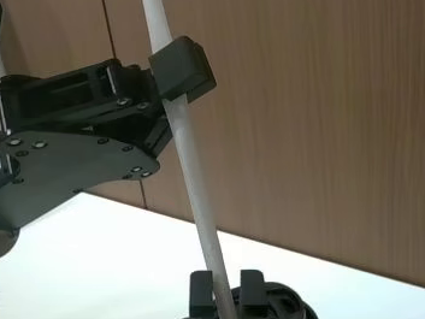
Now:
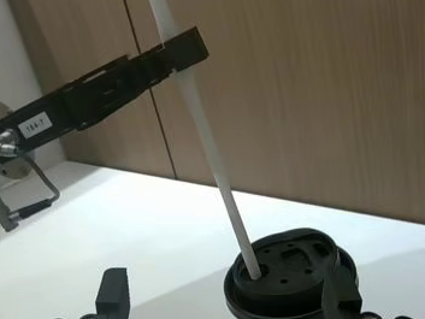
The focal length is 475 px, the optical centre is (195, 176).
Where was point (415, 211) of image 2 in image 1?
[376, 263]
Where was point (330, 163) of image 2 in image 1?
[299, 210]
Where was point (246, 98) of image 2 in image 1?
[222, 140]
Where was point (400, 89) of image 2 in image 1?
[369, 150]
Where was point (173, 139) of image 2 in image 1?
hidden
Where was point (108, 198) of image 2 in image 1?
[77, 223]
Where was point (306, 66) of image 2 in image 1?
[282, 118]
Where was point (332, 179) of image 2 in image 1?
[300, 226]
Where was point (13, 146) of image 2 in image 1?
moved
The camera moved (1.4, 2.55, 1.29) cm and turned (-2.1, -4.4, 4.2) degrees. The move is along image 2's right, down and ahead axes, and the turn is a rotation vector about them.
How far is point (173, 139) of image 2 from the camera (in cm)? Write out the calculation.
In image 1: hidden, so can't triangulate
Estimated depth ~ 74.2 cm
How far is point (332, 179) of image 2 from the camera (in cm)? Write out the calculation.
In image 1: (300, 226)
Lens distortion: small
With the camera's turn undone = (300, 226) rotated by (2.1, 4.4, -4.2) degrees = (341, 200)
Shift in y = 200 - 179 = 21 px
Pixels from centre = 200 - 176 = 24 px
Depth = (focal length * move down - pixels from centre * move ahead) / shift = (475 * 2.55 - 24 * 1.29) / 21 = (1211.25 - 30.96) / 21 = 1180.29 / 21 = 56.2 cm
